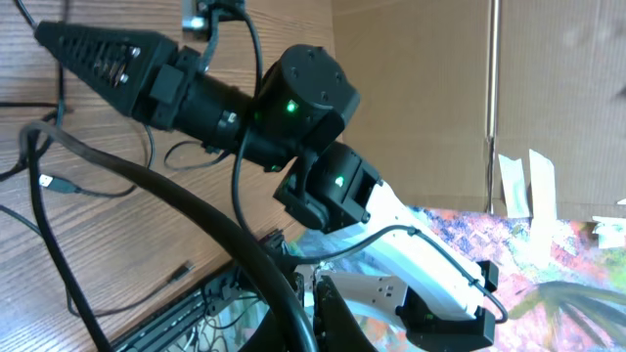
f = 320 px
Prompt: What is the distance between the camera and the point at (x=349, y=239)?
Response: 313 mm.

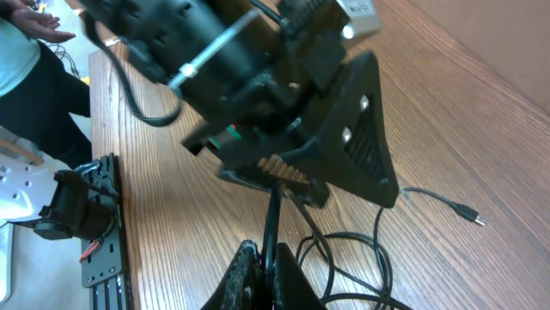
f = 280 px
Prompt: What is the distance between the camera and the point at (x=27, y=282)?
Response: 1422 mm.

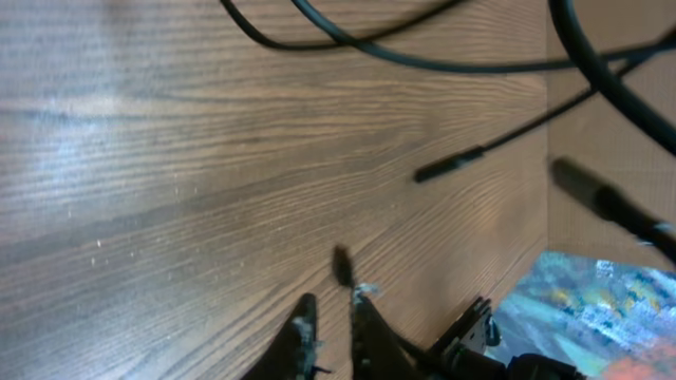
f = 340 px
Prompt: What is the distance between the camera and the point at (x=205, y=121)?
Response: 242 mm.

